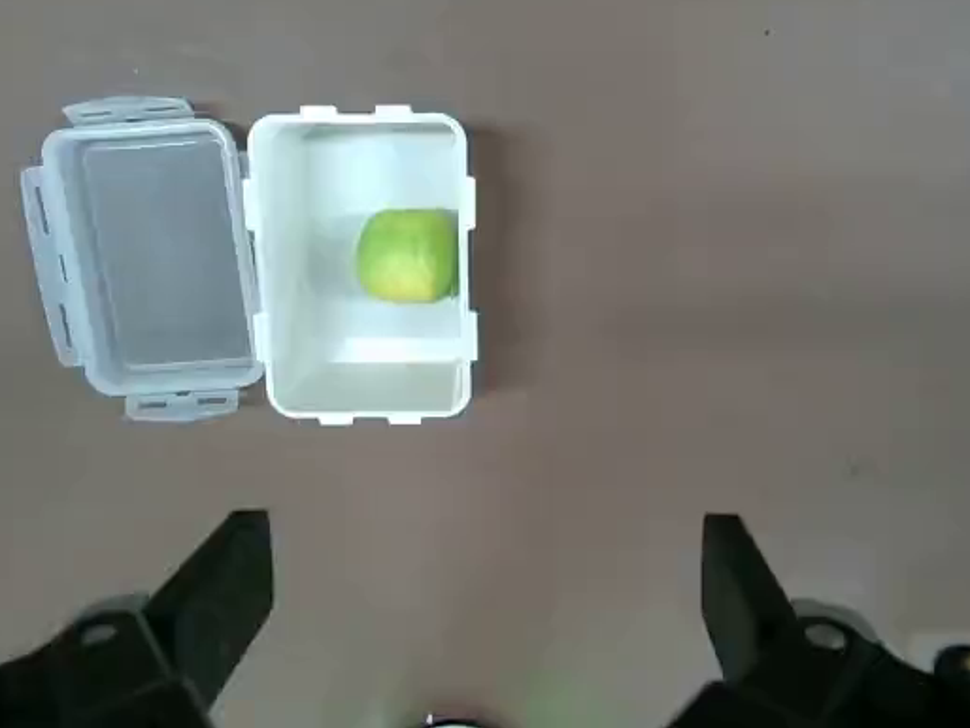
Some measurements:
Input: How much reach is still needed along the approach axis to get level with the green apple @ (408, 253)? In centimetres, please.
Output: 38.1cm
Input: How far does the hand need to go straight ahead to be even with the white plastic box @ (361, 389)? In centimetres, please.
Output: 41.6cm
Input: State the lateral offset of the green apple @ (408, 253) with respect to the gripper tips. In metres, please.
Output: 0.086m to the left
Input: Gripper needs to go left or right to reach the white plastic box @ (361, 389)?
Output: left
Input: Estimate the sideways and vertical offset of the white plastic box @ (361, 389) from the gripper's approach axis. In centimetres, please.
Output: 13.3cm to the left, then 8.4cm down
